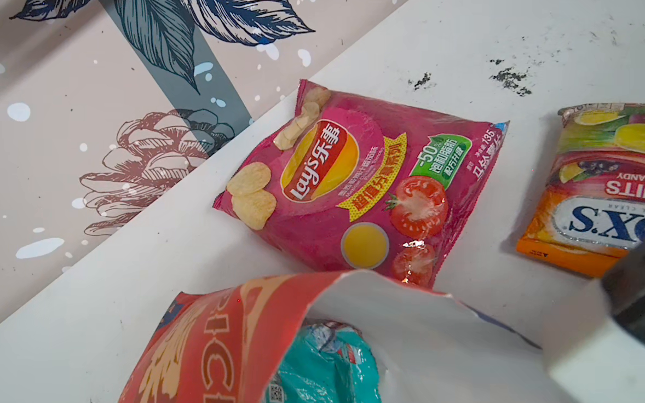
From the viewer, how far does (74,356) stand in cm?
41.2

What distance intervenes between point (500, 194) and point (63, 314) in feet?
1.81

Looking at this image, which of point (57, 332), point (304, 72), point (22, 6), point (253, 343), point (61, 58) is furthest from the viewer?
point (304, 72)

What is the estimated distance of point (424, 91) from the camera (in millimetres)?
498

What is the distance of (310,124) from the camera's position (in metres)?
0.45

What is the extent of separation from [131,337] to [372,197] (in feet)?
1.05

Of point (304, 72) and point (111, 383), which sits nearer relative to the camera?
point (111, 383)

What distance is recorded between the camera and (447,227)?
13.58 inches

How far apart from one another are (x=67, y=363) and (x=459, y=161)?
1.625 ft

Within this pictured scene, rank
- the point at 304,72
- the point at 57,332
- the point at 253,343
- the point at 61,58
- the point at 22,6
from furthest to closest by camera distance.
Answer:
1. the point at 304,72
2. the point at 57,332
3. the point at 61,58
4. the point at 22,6
5. the point at 253,343

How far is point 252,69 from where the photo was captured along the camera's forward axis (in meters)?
0.54

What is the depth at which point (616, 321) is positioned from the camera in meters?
0.10

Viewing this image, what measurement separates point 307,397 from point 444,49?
442 mm

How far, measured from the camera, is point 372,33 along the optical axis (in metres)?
0.59

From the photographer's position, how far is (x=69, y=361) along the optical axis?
410 mm

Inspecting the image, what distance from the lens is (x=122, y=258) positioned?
481mm

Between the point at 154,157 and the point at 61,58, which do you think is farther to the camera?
the point at 154,157

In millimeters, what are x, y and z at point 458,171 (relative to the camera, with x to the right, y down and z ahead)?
(112, -23, 355)

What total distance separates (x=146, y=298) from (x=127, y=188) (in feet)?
0.55

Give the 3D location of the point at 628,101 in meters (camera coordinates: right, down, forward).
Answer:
(0.278, -0.086, 0.421)

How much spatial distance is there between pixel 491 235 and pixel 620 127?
0.12 m

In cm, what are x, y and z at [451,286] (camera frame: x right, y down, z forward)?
(11.0, 7.2, 36.1)

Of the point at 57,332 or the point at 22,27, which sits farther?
the point at 57,332
